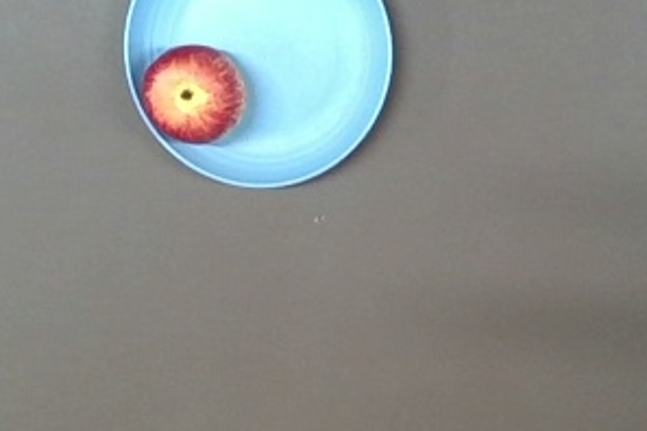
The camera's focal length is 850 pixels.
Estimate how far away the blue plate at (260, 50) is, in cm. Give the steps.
Real span ~ 19.7 cm
Edge pixels: (127, 50), (391, 50)
Span in the image = 391 - 127 = 264 px
Distance from the camera = focal length * real span / span in the image = 850 * 19.7 / 264 = 63.4 cm
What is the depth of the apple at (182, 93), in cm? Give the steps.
Real span ~ 7.0 cm
Edge pixels: (144, 93), (245, 93)
Span in the image = 245 - 144 = 101 px
Distance from the camera = focal length * real span / span in the image = 850 * 7.0 / 101 = 58.9 cm
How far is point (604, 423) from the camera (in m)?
0.695
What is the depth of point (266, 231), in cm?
67.2
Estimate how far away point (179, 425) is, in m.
0.711
